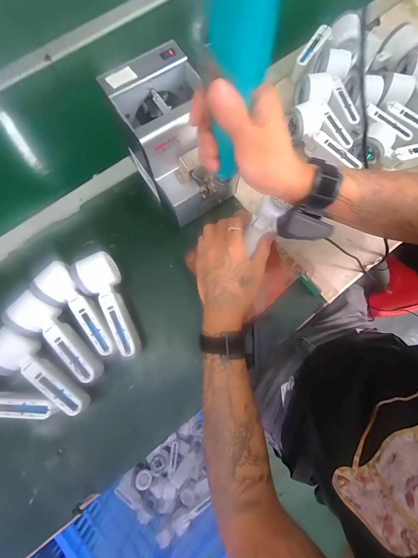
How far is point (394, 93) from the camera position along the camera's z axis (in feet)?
1.372

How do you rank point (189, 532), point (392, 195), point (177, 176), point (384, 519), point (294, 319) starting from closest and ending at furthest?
point (384, 519), point (392, 195), point (177, 176), point (294, 319), point (189, 532)

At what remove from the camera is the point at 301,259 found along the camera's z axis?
399 mm

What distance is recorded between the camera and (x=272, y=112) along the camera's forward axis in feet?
0.719

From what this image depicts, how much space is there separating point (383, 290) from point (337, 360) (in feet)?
1.751

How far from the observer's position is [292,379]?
468 mm

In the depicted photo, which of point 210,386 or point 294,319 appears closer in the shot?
point 210,386

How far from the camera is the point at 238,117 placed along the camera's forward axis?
0.197 metres

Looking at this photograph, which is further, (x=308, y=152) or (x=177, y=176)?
(x=308, y=152)

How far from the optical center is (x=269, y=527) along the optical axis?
0.225 meters

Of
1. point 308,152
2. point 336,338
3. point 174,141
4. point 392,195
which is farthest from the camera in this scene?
point 336,338

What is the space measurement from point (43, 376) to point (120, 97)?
39.3 centimetres

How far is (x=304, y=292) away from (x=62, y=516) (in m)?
0.473

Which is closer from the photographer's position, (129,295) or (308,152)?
(129,295)

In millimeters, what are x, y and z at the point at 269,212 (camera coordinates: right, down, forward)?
(94, -101, 351)

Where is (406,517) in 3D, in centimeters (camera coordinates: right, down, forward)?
(15.9, 19.2, 18.0)

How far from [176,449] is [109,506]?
0.801 feet

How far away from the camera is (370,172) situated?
276 mm

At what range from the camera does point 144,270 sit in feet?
1.308

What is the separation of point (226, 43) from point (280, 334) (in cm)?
34.2

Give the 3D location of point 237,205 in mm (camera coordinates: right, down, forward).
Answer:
(53, -133, 417)

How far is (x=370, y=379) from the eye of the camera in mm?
394

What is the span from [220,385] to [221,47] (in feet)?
1.043
